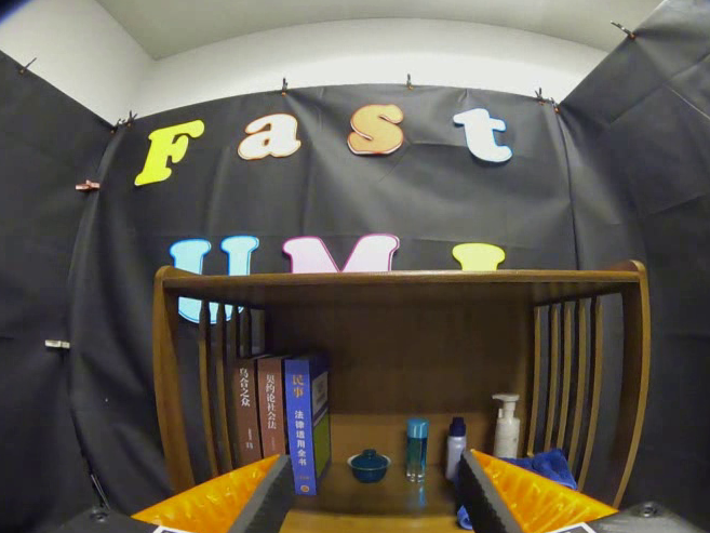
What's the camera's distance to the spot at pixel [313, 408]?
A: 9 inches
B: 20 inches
B
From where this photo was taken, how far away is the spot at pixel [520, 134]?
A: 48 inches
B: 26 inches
A
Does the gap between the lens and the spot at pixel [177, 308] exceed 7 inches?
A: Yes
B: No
A
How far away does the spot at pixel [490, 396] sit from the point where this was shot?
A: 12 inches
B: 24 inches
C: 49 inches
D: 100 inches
B
